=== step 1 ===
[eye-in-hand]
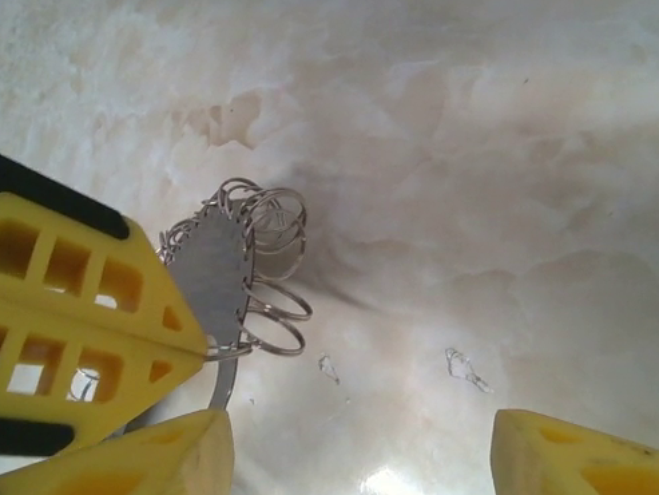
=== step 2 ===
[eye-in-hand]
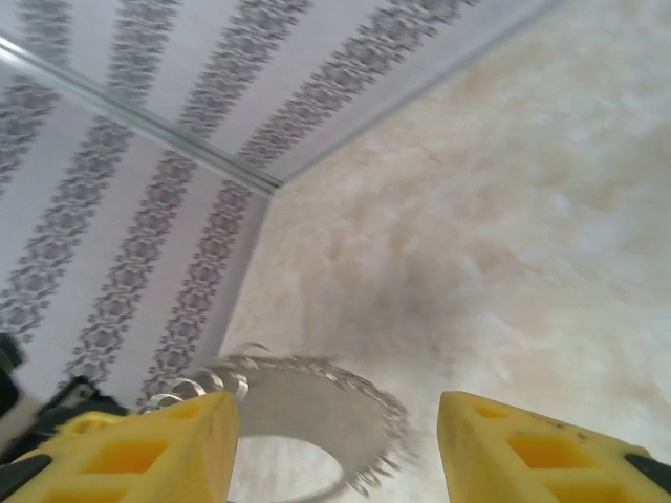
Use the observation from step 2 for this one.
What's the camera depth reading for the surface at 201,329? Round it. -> Roughly 0.85 m from the viewpoint.
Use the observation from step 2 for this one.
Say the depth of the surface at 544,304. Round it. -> 0.28 m, roughly.
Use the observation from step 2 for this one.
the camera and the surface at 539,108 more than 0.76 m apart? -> no
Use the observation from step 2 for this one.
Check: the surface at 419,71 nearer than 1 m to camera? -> yes
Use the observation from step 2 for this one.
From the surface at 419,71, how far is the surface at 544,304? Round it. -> Around 0.39 m, point to point.
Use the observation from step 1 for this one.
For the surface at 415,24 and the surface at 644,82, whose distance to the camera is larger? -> The surface at 415,24.
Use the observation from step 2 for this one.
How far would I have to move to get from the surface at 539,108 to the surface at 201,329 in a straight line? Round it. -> Roughly 0.72 m in a straight line.
